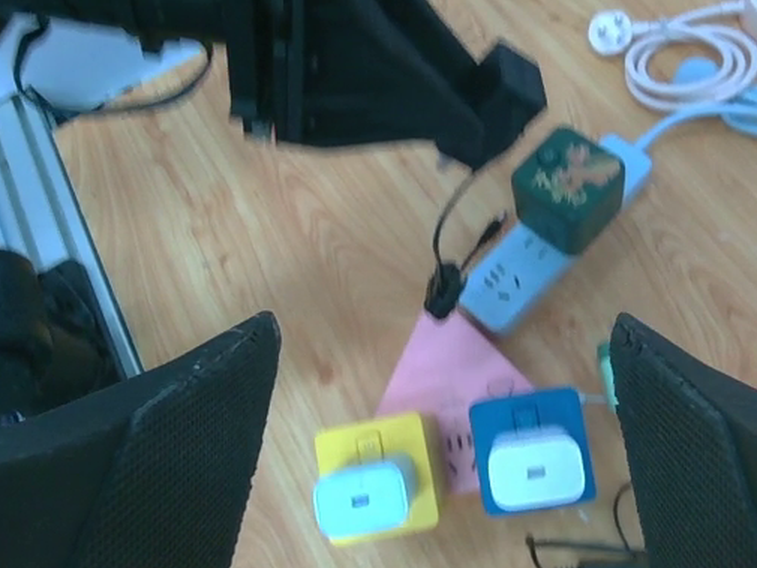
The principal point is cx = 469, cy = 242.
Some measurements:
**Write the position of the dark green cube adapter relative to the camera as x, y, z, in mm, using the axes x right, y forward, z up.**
(63, 404, 39)

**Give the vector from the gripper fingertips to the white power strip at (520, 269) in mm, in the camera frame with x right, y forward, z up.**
(42, 299, 1)

